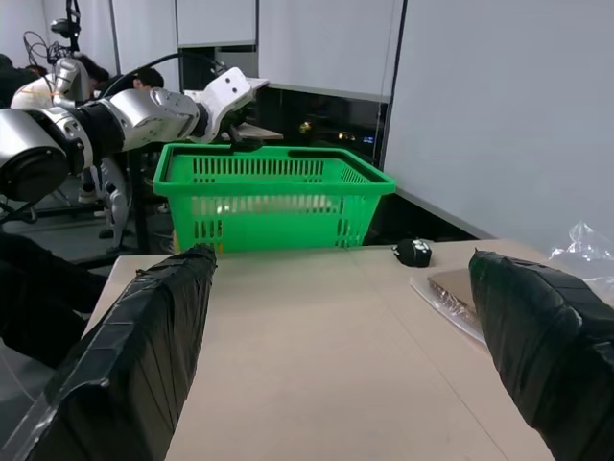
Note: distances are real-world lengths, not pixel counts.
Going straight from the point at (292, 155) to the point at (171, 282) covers 31.1 in.
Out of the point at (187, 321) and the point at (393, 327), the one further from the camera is the point at (393, 327).
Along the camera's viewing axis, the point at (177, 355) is 2.9 in out.
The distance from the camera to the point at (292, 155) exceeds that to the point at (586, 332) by 30.9 in.
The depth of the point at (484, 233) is 36.6 in.
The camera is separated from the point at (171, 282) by 3.0 in.
